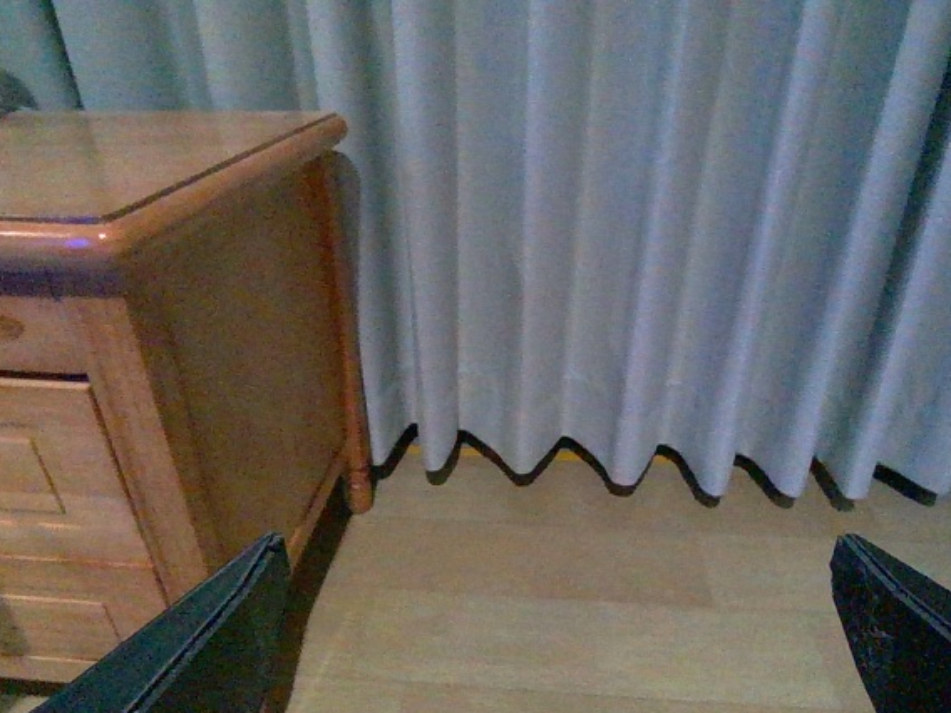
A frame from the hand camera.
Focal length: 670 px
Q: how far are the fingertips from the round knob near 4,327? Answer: 420 millimeters
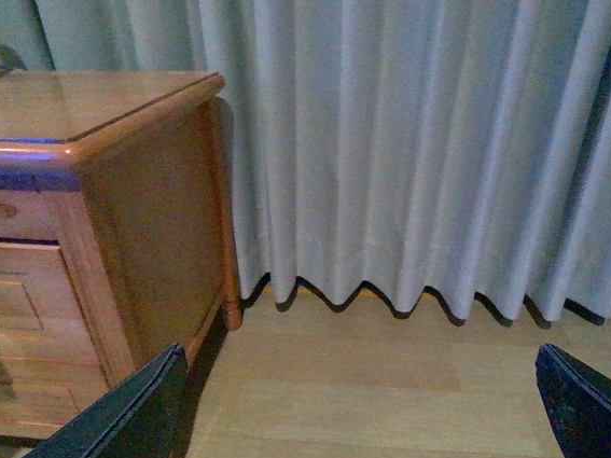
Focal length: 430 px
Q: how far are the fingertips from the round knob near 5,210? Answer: 424 millimeters
